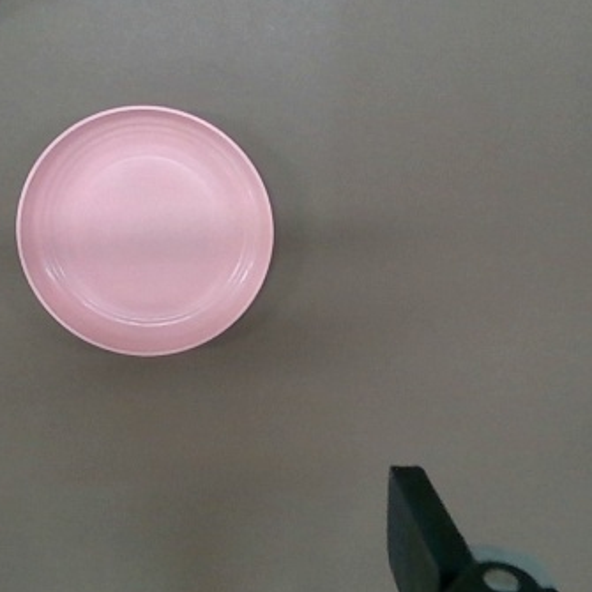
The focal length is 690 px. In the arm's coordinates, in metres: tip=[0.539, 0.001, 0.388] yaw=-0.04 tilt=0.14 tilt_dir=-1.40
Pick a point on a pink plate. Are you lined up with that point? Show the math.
Pink plate: at (145, 216)
Spot straight below the gripper: (204, 192)
Gap right in the picture ~ -0.047 m
Gap up in the picture ~ -0.018 m
Picture right, in the arm's axes = (cos(yaw), sin(yaw)) = (cos(-0.04), sin(-0.04)) = (0.999, -0.040)
Picture up, in the arm's axes = (-sin(yaw), cos(yaw)) = (0.040, 0.999)
Move = gap right * picture right + gap up * picture up = -0.047 * (0.999, -0.040) + (-0.018) * (0.040, 0.999) = (-0.048, -0.016) m
Target = tip + move = (0.539, 0.001) + (-0.048, -0.016) = (0.491, -0.015) m
Length of the move = sqrt((-0.048)**2 + (-0.016)**2) = 0.051 m
Lined up (within 0.02 m)? 0.051 >= 0.02, so no
